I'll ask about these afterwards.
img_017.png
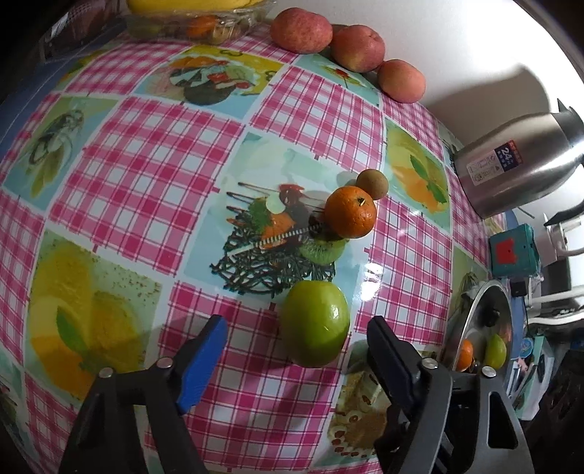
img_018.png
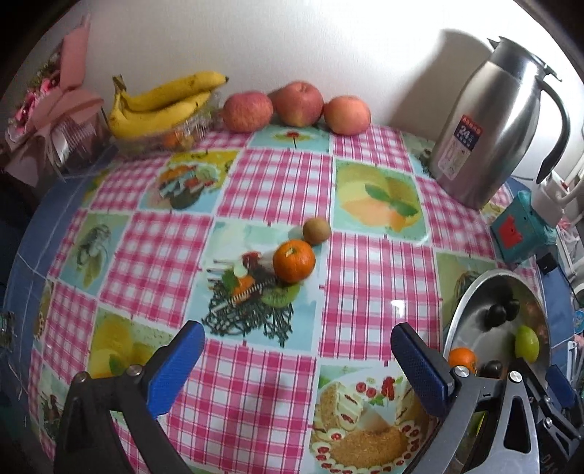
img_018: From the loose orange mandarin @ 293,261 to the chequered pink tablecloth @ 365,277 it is 73 millimetres.
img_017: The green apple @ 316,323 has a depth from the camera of 106 millimetres.
